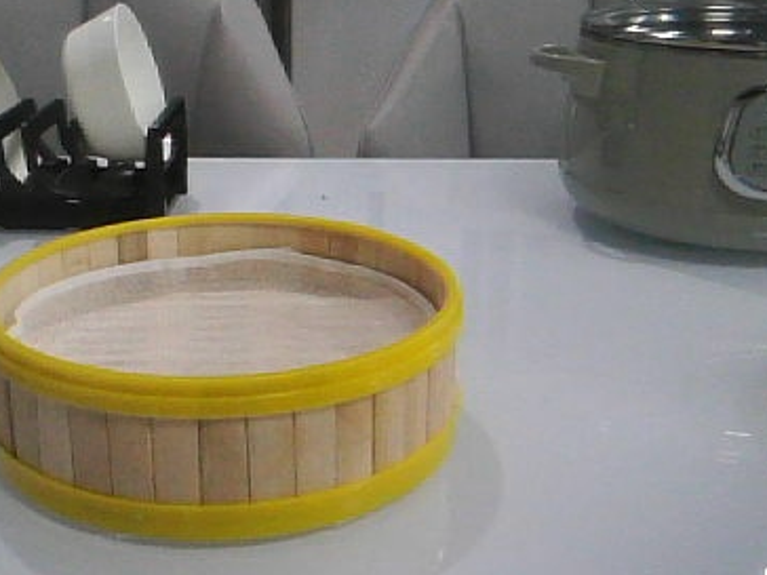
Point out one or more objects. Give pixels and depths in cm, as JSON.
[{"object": "white steamer liner cloth", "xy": [184, 314], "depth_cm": 54.3}, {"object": "grey electric cooking pot", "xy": [763, 110], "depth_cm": 63.1}]
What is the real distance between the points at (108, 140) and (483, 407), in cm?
36.9
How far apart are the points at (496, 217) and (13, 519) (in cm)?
48.8
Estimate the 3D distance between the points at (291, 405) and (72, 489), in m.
0.095
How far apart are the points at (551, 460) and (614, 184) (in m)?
0.309
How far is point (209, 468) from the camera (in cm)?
38.9
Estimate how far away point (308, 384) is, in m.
0.388
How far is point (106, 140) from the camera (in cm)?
74.3
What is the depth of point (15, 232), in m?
0.758
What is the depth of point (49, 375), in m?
0.396
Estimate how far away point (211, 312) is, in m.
0.548
